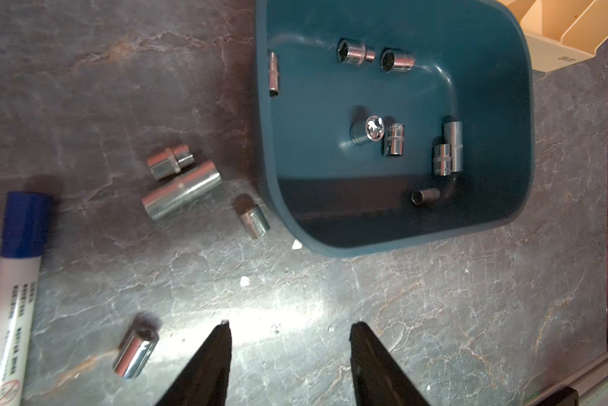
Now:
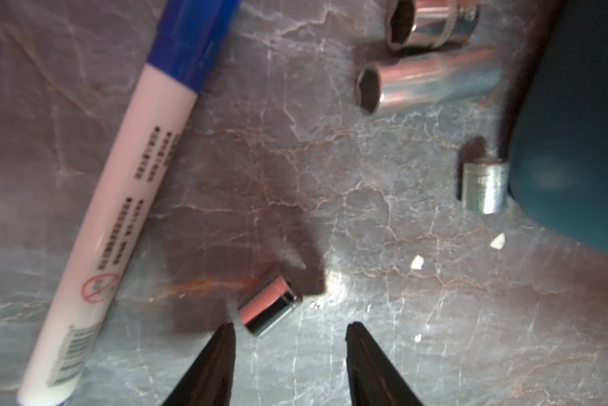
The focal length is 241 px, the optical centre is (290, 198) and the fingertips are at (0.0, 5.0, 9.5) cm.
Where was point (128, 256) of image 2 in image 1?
[23, 365]
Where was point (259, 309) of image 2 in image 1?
[128, 362]
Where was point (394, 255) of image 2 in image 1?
[224, 284]
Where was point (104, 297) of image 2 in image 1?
[11, 398]
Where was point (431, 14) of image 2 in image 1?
[158, 163]
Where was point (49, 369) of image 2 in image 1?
out of view
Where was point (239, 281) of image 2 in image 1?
[116, 348]
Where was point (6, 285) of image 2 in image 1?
out of view
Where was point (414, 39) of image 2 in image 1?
[160, 176]
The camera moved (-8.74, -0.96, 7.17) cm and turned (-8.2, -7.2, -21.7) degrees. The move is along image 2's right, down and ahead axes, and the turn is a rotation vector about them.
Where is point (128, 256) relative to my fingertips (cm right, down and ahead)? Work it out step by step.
In image 1: (23, 365)
Lens distortion: small
With the camera's turn undone = (23, 365) rotated by (8.2, 7.2, 21.7) degrees = (65, 219)
Shift in x = 65 − 128 = -63 px
Pixels from centre = 65 − 290 = -225 px
Depth = (focal length × move right − pixels from centre × move ahead) ÷ shift = (241 × (-8.74) − (-225) × 7.17) ÷ (-63) = (-2106.34 − (-1613.25)) ÷ (-63) = -493.09 ÷ (-63) = 7.8 cm
Right of the camera = (x − centre x) × depth ÷ focal length = (128 − 290) × 7.8 ÷ 241 = -5.2 cm
Down from the camera = (y − centre y) × depth ÷ focal length = (256 − 198) × 7.8 ÷ 241 = 1.9 cm
From the fingertips = (right, down, depth) − fingertips = (-5.2, 1.9, 7.8) − (0.0, 5.0, 9.5) = (-5.2, -3.1, -1.7) cm
Between the fingers? no
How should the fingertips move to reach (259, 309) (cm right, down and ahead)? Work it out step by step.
In image 1: (128, 362)
Lens distortion: small
With the camera's turn undone = (128, 362) rotated by (8.2, 7.2, 21.7) degrees = (141, 252)
Shift in x = 141 − 259 = -118 px
Pixels from centre = 141 − 290 = -149 px
Depth = (focal length × move right − pixels from centre × move ahead) ÷ shift = (241 × (-8.74) − (-149) × 7.17) ÷ (-118) = (-2106.34 − (-1068.33)) ÷ (-118) = -1038.01 ÷ (-118) = 8.8 cm
Right of the camera ≈ -1.1 cm
Down from the camera ≈ 3.8 cm
From the fingertips = (right, down, depth) − fingertips = (-1.1, 3.8, 8.8) − (0.0, 5.0, 9.5) = (-1.1, -1.2, -0.7) cm
Between the fingers? maybe
